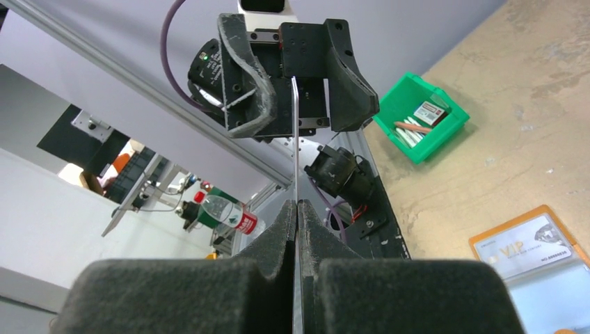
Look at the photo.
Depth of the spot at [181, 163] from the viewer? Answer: 117.1 centimeters.
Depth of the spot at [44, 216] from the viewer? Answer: 248.2 centimeters.
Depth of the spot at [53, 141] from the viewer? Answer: 107.5 centimeters.
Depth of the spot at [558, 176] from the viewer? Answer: 38.0 centimeters.
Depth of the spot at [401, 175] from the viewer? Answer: 60.7 centimeters.
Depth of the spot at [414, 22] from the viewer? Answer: 70.9 centimeters.
